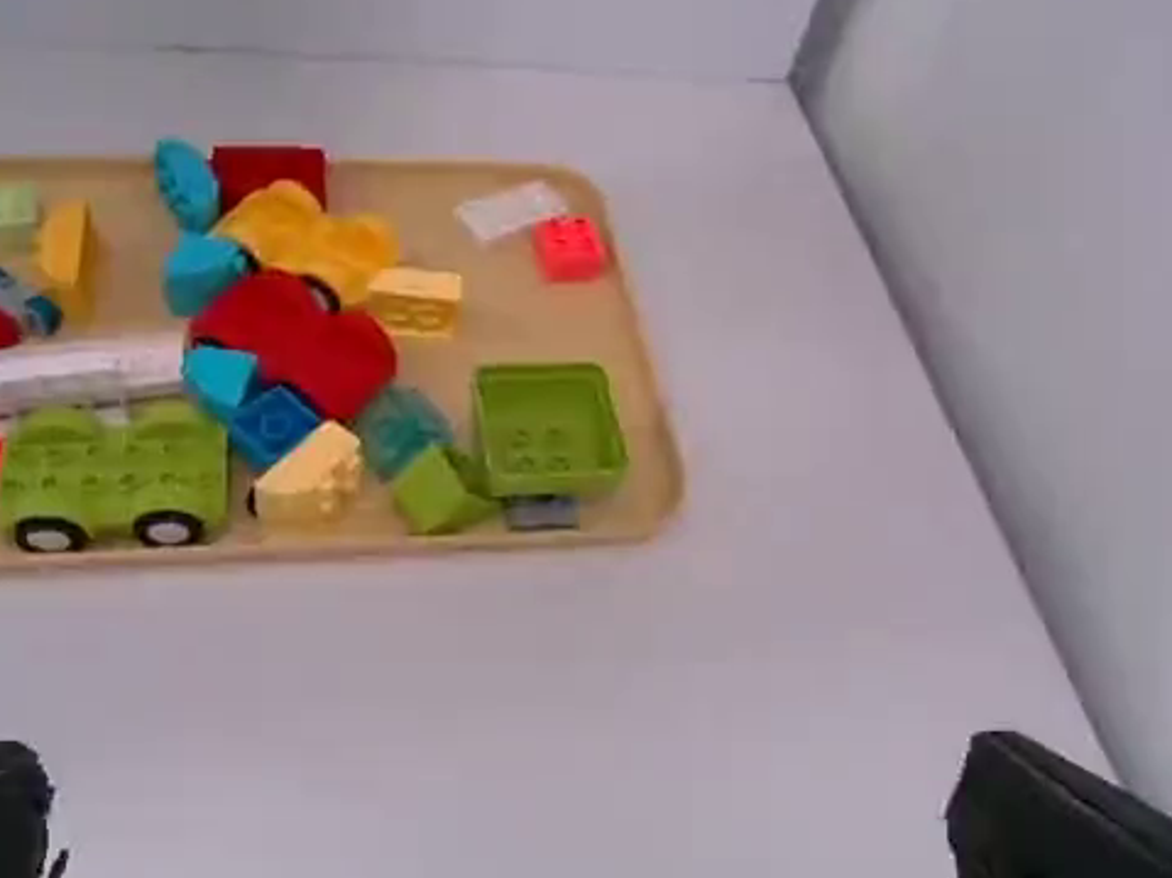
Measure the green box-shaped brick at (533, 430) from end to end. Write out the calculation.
Actual size ≈ 6.7 cm
Opposite edges: (473, 433), (619, 428)
Size in pixels = √((619 − 473)² + (433 − 428)²) = 146 px
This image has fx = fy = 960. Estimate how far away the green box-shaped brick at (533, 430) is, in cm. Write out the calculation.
Depth = focal length × actual size ÷ size in pixels = 960 × 6.7 ÷ 146 = 44.1 cm
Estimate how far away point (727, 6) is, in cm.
66.9
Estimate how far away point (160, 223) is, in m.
0.539
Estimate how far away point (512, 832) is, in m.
0.368
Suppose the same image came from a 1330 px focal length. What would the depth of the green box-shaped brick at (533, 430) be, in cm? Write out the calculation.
Depth = focal length × actual size ÷ size in pixels = 1330 × 6.7 ÷ 146 = 61.0 cm
